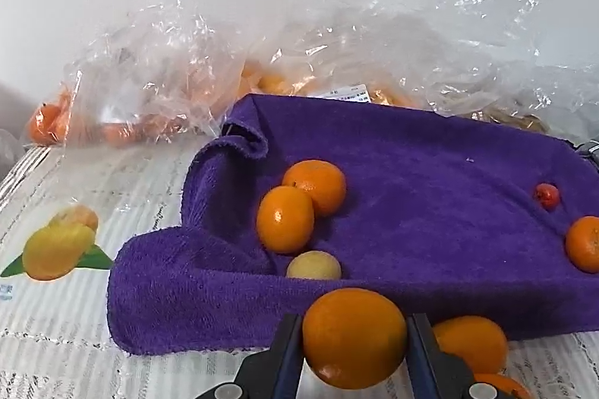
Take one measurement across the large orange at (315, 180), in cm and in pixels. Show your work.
True size ~ 3.7 cm
Edge pixels: (296, 163), (341, 203)
Apparent size = sqrt((341 - 296)**2 + (203 - 163)**2) = 60 px
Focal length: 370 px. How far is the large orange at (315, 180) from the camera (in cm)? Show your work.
Depth = focal length * true size / apparent size = 370 * 3.7 / 60 = 22.8 cm
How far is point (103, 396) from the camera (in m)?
0.119
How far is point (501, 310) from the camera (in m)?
0.164
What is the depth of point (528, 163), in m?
0.326
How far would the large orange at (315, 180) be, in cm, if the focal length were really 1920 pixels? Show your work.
Depth = focal length * true size / apparent size = 1920 * 3.7 / 60 = 118.4 cm
